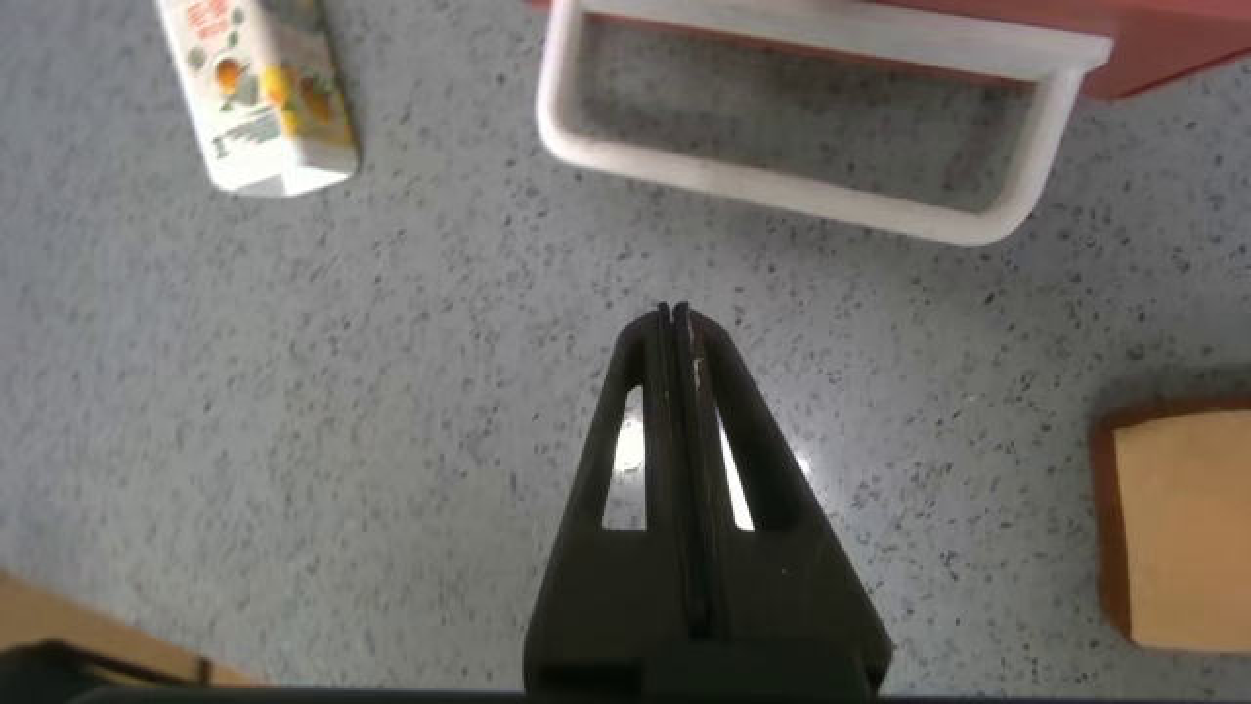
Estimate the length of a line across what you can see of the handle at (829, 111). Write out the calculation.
Real span ≈ 14.9 cm
Edges: (543, 69), (1057, 145)
Span in pixels = √((1057 − 543)² + (145 − 69)²) = 520 px
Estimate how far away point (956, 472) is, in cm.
23.4
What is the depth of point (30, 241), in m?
0.307
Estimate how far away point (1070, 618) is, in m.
0.234
